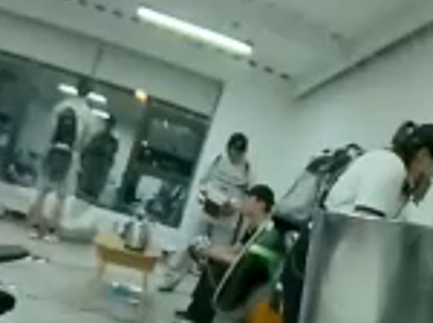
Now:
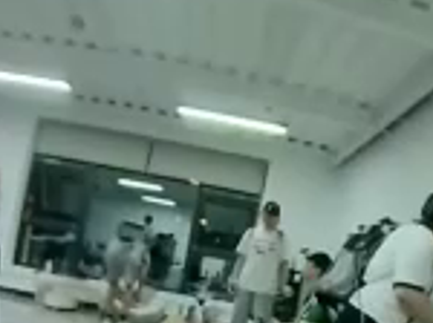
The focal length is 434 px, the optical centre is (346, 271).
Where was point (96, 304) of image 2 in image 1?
[24, 213]
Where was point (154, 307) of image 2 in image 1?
[86, 221]
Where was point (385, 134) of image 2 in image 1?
[353, 70]
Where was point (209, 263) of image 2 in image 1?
[146, 184]
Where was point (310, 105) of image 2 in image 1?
[279, 27]
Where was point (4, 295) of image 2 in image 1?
out of view
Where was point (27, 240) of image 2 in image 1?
out of view
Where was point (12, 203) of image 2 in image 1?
out of view
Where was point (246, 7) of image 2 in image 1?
out of view
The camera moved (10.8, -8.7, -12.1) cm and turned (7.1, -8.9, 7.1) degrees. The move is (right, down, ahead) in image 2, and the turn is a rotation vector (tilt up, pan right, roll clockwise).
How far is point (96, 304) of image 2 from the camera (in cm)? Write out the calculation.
Same point in image 1: (24, 213)
Lens distortion: too large to triangulate
Depth by eye: about 492.6 cm
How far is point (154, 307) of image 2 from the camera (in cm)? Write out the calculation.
Same point in image 1: (86, 221)
Lens distortion: too large to triangulate
Depth by eye: about 489.8 cm
